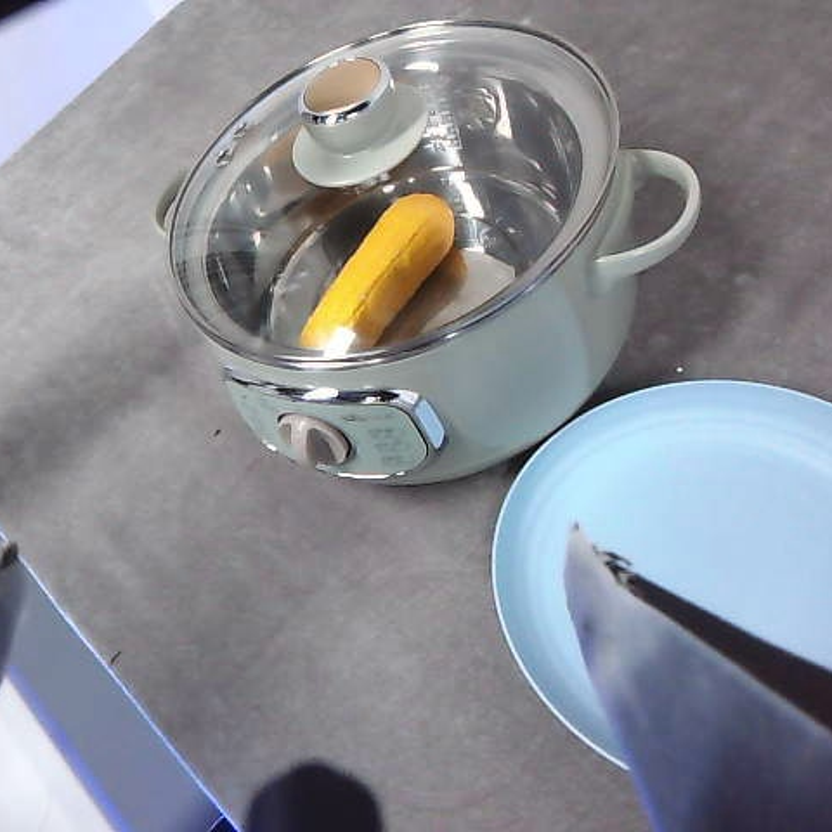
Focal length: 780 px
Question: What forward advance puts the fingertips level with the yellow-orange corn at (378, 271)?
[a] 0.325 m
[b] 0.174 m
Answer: [a]

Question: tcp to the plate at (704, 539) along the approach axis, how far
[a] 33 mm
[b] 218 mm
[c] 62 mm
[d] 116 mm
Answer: [b]

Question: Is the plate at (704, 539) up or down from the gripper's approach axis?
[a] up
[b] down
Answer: [b]

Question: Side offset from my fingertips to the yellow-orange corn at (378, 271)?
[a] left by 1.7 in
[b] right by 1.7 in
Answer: [b]

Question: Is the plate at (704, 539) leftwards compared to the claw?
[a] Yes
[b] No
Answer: [b]

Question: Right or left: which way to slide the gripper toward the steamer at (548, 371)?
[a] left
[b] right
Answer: [b]

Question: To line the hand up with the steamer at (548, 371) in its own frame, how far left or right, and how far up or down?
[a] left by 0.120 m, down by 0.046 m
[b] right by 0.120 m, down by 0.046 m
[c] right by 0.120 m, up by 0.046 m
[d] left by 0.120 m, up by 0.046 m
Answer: [b]

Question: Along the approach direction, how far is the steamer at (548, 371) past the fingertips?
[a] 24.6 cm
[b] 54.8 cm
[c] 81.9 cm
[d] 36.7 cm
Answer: [a]

